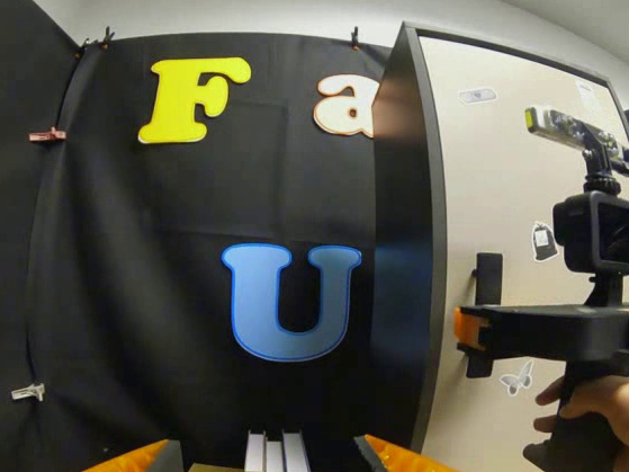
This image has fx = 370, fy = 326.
[INFO] less depth (point (424, 85) vs point (454, 441)): Point (454, 441)
[INFO] camera range to point (370, 15): 102.4 cm
[INFO] closer to viewer point (110, 445) vs point (19, 73): Point (19, 73)
[INFO] more distant: point (392, 32) or point (53, 308): Point (392, 32)
[INFO] spatial distance point (19, 73) to point (392, 32): 111.0 cm
